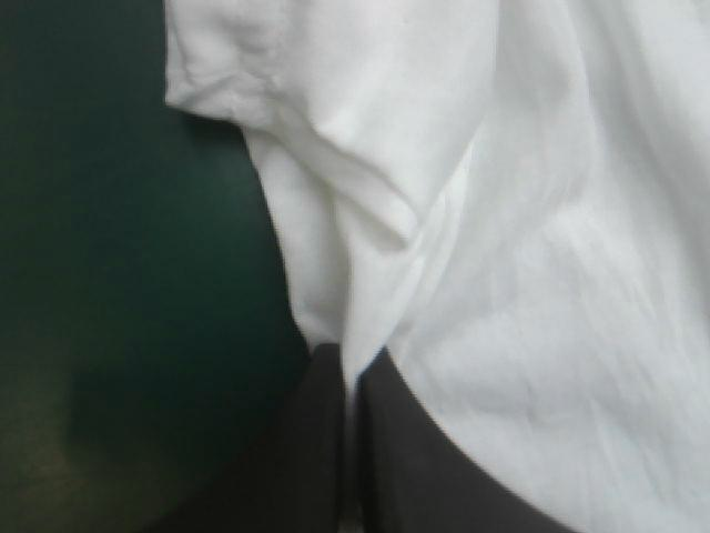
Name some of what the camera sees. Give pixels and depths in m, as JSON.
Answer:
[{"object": "T-shirt", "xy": [534, 278], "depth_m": 0.137}]

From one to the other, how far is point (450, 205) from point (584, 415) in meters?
0.060

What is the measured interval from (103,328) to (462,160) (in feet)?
0.311

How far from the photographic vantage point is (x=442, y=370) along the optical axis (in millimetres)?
126

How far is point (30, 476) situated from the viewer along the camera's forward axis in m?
0.122

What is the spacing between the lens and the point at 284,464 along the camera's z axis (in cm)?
7.3

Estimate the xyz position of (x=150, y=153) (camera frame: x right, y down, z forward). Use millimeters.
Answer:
(-47, -20, 130)

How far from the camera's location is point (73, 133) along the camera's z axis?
12.8cm

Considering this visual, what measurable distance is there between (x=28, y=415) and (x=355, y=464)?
7.4 cm

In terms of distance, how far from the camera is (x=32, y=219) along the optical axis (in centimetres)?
12.6

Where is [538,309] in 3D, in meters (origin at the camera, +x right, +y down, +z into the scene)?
(0.046, 0.017, 0.136)

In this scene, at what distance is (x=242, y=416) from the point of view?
0.128 m

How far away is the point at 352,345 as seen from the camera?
0.111 metres

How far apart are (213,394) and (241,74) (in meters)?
0.075

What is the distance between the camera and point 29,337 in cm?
12.4
